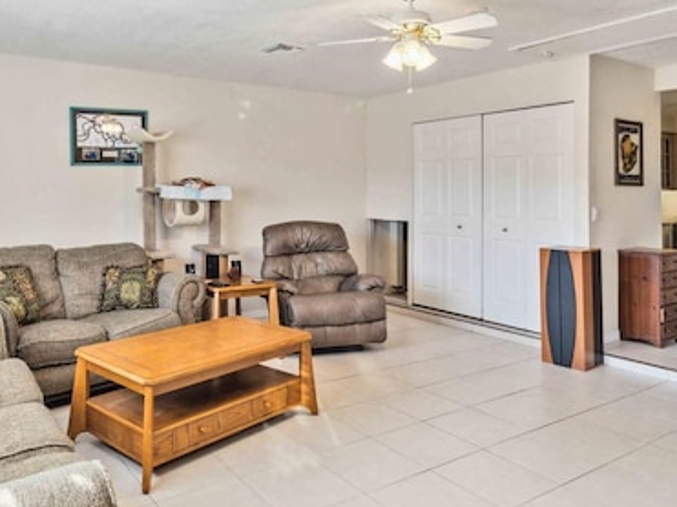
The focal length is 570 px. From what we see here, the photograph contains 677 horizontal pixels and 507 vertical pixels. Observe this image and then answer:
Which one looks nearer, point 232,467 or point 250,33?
point 232,467

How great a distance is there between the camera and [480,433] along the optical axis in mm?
3346

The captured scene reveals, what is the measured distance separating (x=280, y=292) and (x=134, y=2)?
8.50ft

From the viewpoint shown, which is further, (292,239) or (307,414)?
(292,239)

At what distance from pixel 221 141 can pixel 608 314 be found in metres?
3.82

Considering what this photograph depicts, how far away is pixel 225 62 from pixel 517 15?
2.33m

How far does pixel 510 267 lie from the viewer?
5524 mm

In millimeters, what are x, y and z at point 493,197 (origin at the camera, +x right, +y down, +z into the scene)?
(1432, -540, 5591)

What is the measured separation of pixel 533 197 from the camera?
5283 millimetres

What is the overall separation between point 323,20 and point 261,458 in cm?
266

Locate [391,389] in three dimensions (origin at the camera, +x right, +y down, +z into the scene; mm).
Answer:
(336, 913, 3987)

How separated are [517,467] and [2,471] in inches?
90.6

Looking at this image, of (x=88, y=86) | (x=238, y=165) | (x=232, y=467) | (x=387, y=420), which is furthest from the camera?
(x=238, y=165)

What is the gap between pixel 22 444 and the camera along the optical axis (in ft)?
6.16

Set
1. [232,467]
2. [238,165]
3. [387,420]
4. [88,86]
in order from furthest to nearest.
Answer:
[238,165] → [88,86] → [387,420] → [232,467]

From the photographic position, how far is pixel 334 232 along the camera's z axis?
5.61 meters

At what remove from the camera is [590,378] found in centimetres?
448

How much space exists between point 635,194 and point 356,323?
2787 mm

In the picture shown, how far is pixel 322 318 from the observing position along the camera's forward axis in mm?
4698

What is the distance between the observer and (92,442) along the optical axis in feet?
9.69

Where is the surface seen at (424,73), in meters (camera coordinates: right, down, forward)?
(0.79, -1.71, 5.44)

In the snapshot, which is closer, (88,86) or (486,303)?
(88,86)

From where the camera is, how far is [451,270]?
6031mm
